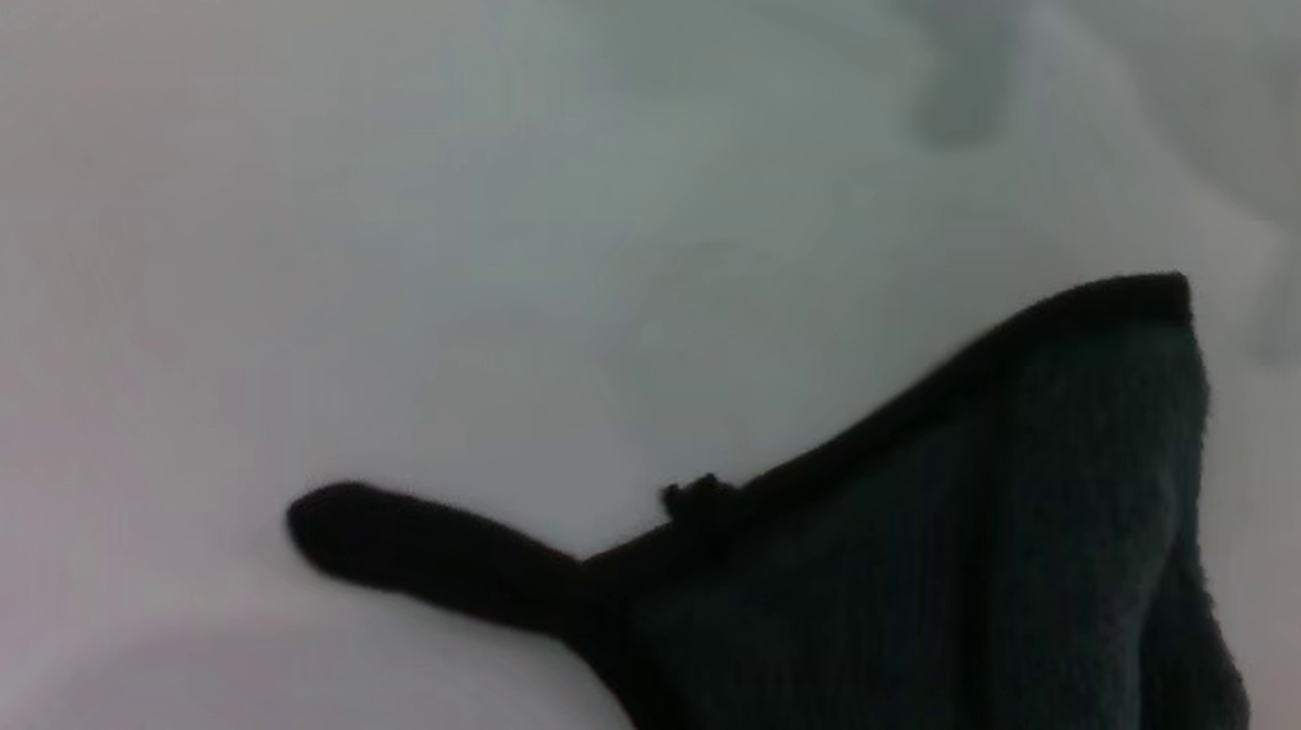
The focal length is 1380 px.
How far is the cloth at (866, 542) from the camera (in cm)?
21.7
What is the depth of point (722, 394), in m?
0.229
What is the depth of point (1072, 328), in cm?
23.5
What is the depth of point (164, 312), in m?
0.230
